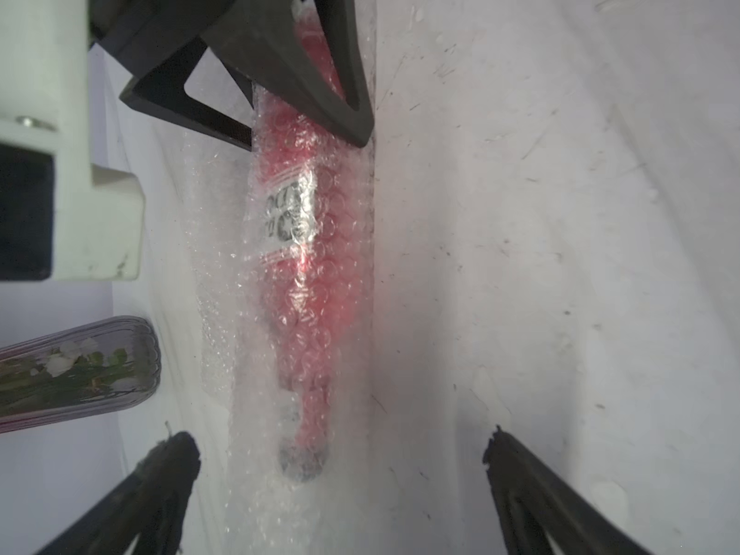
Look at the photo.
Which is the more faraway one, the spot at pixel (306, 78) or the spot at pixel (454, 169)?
spot at pixel (454, 169)
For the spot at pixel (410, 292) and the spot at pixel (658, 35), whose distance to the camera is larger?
spot at pixel (410, 292)
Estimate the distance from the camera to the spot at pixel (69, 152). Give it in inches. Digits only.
2.6
